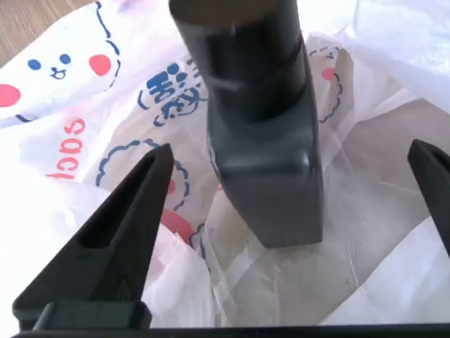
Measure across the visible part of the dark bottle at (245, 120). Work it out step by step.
True size ≈ 3.4 cm
Edge pixels: (207, 128), (315, 108)
Apparent size = √((315 − 207)² + (128 − 108)²) = 110 px
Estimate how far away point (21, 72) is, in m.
0.134
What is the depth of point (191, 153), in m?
0.199
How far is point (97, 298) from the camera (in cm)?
6.6
